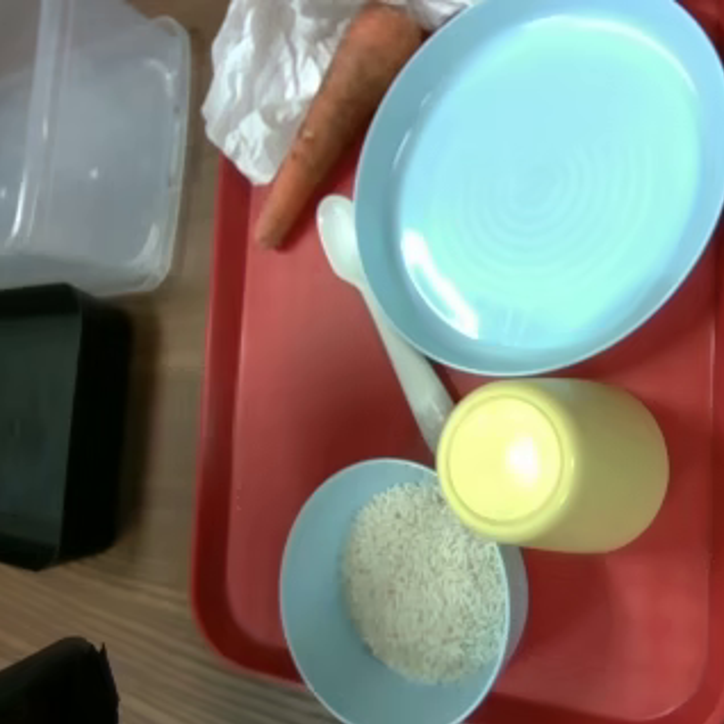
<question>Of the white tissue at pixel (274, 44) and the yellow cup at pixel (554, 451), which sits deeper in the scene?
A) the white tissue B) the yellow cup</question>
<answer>A</answer>
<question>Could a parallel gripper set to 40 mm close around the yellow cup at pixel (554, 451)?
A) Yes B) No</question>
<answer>B</answer>
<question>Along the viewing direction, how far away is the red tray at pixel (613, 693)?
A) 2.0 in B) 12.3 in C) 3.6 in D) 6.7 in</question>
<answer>B</answer>
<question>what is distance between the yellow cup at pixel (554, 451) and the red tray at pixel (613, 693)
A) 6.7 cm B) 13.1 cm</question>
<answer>B</answer>
